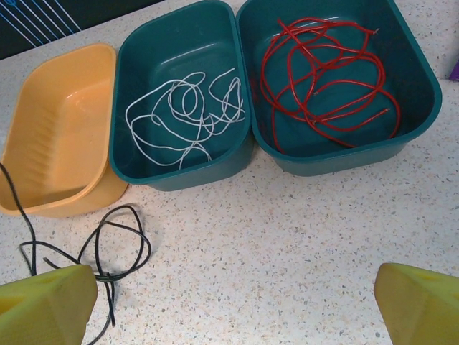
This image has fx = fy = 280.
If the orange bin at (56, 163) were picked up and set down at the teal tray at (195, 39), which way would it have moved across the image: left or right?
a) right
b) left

a

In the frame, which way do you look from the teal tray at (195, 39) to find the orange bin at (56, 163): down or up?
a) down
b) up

a

